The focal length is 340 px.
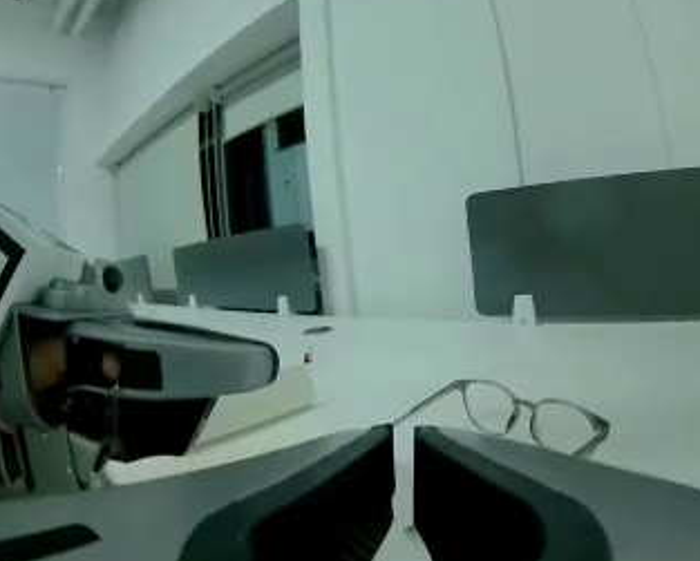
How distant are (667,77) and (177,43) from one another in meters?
1.99

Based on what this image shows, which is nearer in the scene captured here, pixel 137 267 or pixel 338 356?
pixel 338 356

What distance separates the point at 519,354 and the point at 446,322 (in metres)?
0.24

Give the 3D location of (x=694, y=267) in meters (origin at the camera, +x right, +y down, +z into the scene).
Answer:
(0.559, -0.014, 0.388)

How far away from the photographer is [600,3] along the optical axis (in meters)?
0.47

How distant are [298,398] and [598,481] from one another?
1.199 ft

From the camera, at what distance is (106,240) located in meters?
2.32

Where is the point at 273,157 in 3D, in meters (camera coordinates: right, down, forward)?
(-0.337, -0.527, 1.406)

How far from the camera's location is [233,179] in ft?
5.10

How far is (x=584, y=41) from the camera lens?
51.5 centimetres

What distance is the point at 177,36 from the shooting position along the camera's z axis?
4.685 feet

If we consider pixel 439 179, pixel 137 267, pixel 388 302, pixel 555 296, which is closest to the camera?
pixel 555 296

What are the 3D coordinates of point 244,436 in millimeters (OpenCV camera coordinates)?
(-117, 171, 353)

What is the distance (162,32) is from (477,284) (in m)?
2.12

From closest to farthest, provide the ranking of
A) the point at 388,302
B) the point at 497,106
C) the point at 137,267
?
the point at 497,106, the point at 388,302, the point at 137,267

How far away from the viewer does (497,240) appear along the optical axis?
590 millimetres

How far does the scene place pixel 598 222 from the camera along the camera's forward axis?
47.6 cm

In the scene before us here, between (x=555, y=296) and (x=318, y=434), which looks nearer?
(x=318, y=434)

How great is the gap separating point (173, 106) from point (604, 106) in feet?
6.34

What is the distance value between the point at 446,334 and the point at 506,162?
1.318 ft

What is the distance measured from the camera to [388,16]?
771 millimetres

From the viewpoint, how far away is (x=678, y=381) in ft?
0.90

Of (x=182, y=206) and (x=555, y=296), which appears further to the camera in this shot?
(x=182, y=206)
